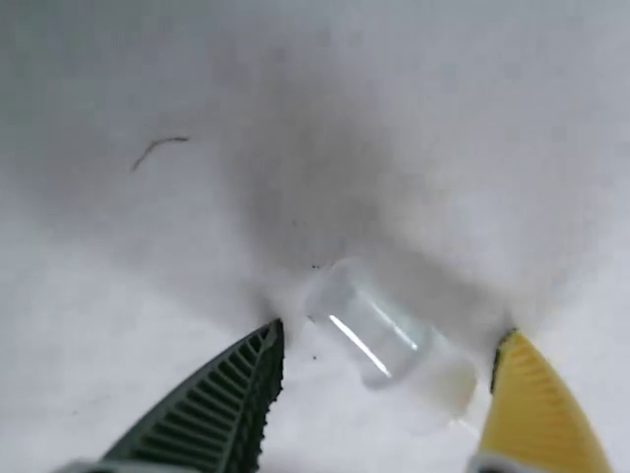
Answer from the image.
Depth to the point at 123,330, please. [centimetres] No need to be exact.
The distance from the camera to the point at 123,330 is 12 centimetres.
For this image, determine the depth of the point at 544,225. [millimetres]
The depth of the point at 544,225 is 105 millimetres.
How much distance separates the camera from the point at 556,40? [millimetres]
The estimated depth of the point at 556,40 from the camera is 87 millimetres.
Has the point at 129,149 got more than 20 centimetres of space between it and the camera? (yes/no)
No.
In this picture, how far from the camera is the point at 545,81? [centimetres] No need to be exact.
Along the camera's viewing axis, the point at 545,81 is 9 centimetres out.
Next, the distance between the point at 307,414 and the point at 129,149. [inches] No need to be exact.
Measured point to point, the point at 307,414 and the point at 129,149 are 4 inches apart.
